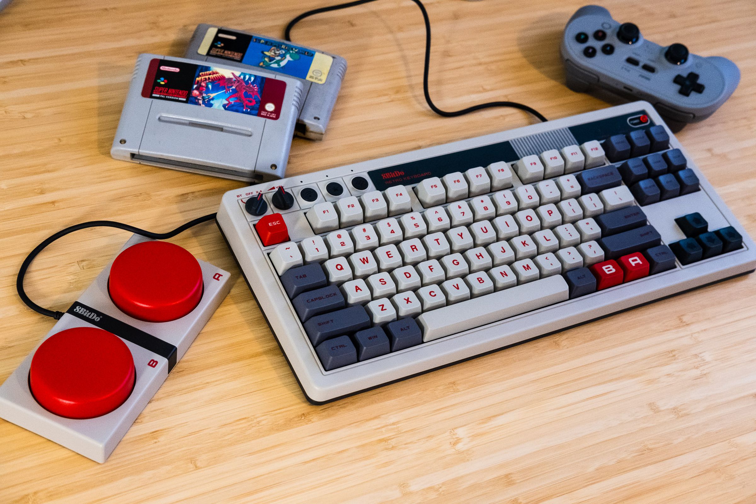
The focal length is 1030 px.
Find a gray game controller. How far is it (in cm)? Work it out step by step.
Pixel: (643, 67)
Opposite edges: (562, 38), (728, 97)
Apparent size = sqrt((728 - 562)**2 + (97 - 38)**2) = 176 px
True size ~ 14.8 cm
Depth = focal length * true size / apparent size = 1030 * 14.8 / 176 = 86.6 cm
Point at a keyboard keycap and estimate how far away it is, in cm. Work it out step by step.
Pixel: (492, 307)
Opposite edges: (422, 328), (566, 285)
Apparent size = sqrt((566 - 422)**2 + (328 - 285)**2) = 150 px
True size ~ 10.3 cm
Depth = focal length * true size / apparent size = 1030 * 10.3 / 150 = 70.7 cm
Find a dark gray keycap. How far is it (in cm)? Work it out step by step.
Pixel: (336, 323)
Opposite edges: (305, 332), (367, 315)
Apparent size = sqrt((367 - 305)**2 + (332 - 315)**2) = 64 px
True size ~ 4.2 cm
Depth = focal length * true size / apparent size = 1030 * 4.2 / 64 = 67.6 cm
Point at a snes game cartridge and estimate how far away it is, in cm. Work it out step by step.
Pixel: (209, 118)
Opposite edges: (123, 111), (293, 126)
Apparent size = sqrt((293 - 123)**2 + (126 - 111)**2) = 171 px
True size ~ 12.7 cm
Depth = focal length * true size / apparent size = 1030 * 12.7 / 171 = 76.5 cm
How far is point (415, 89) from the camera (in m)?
0.867
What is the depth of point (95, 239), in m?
0.723
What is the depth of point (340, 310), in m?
0.687
